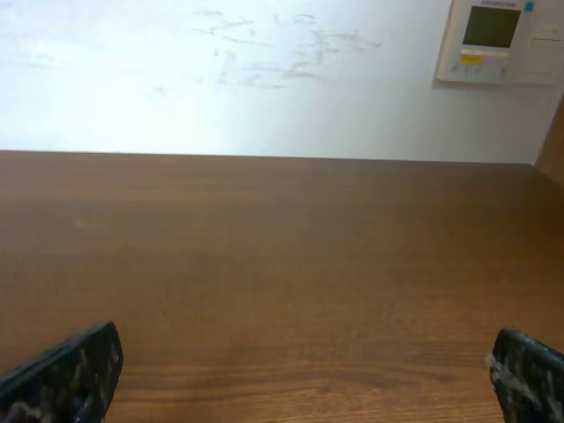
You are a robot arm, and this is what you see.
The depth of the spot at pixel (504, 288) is 0.38 meters.
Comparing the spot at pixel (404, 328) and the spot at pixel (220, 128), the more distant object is the spot at pixel (220, 128).
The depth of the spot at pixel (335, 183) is 0.56 meters.
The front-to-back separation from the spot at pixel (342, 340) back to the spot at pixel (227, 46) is 0.23 meters.
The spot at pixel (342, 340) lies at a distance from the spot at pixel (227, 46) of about 0.43 meters.
